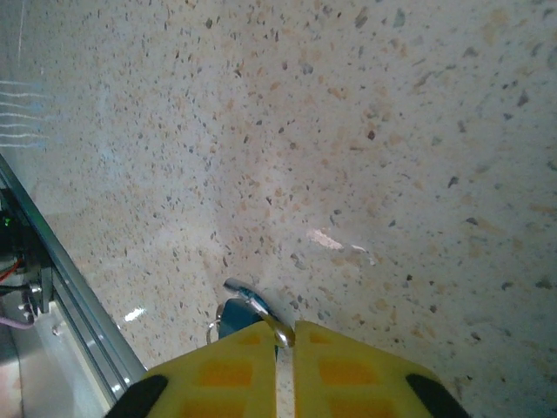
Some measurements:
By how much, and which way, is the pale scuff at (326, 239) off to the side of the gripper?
1.2 centimeters right.
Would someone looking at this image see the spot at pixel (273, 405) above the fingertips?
No.
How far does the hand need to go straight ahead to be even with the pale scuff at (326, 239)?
1.5 centimeters or so.
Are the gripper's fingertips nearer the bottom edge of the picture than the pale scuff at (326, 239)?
Yes.
